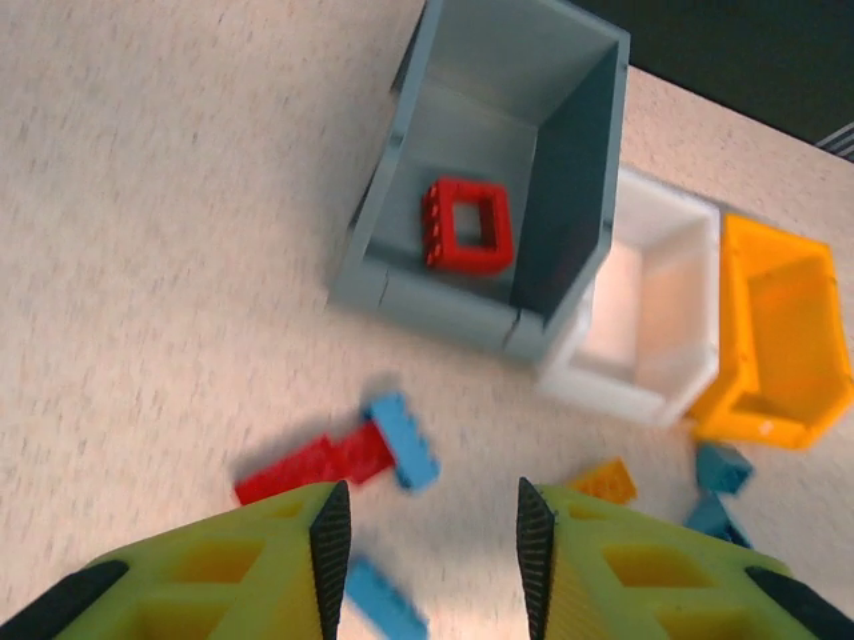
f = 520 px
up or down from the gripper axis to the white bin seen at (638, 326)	Down
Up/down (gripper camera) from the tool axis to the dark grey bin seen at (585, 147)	Up
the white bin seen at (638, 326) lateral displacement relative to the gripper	Right: 7.1in
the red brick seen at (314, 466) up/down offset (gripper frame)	Down: 6.0in
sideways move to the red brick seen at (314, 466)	Left: 2.9in
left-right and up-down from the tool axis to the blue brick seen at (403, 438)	Left: 0.8in, down: 5.8in
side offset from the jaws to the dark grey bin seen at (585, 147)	Right: 4.3in
